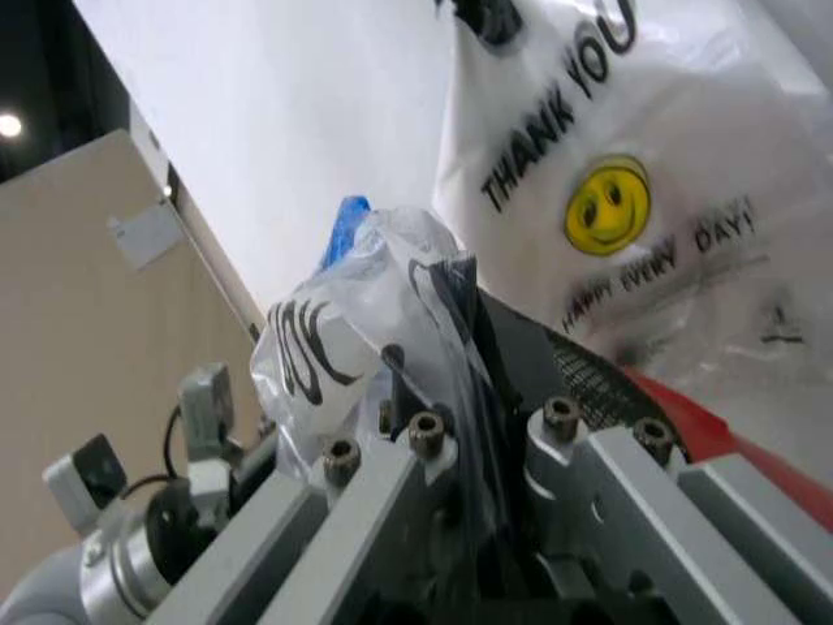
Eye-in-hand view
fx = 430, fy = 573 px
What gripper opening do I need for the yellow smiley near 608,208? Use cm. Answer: I'd say 7.2 centimetres.
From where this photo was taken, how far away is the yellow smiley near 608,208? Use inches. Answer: 15.5 inches, roughly.
